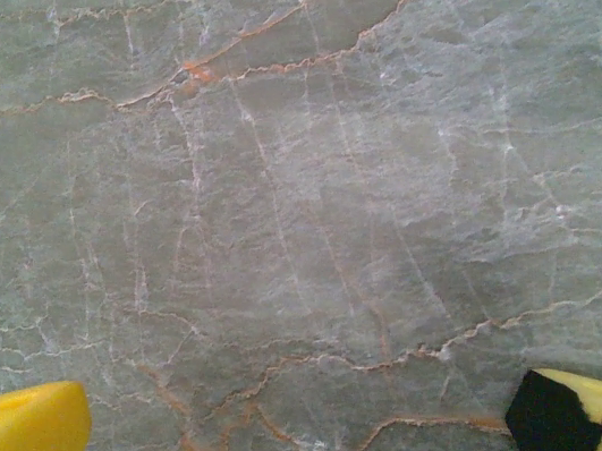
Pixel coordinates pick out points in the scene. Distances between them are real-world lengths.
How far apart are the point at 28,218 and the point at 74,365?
4.9 cm

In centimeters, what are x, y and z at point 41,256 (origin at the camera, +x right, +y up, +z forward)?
(-8.1, -1.0, 13.7)

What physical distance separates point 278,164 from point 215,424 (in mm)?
69

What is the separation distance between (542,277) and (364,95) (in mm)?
58

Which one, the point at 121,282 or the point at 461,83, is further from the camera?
the point at 121,282

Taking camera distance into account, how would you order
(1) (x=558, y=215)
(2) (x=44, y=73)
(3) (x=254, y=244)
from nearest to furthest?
(1) (x=558, y=215) → (3) (x=254, y=244) → (2) (x=44, y=73)

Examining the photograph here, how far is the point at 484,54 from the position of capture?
0.102 m

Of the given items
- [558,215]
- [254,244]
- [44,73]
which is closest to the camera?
[558,215]

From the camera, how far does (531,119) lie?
0.097 m

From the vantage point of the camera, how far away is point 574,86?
95 mm

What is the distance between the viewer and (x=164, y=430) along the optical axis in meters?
0.118

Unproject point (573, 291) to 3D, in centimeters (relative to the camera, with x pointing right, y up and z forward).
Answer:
(5.6, -1.4, 9.2)

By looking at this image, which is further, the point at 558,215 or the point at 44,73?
the point at 44,73

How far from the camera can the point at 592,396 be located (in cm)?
7.5

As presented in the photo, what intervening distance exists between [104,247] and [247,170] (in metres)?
0.050

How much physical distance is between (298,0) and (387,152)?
0.160 ft

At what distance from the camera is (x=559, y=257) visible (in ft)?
0.305

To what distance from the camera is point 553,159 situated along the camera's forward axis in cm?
9.5

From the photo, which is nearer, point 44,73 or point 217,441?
point 217,441

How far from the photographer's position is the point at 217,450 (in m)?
0.113

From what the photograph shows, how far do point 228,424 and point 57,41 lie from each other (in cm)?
13.0

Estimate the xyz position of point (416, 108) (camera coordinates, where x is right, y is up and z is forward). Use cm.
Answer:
(2.7, 2.8, 10.6)

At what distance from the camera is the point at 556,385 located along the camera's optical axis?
8.2cm
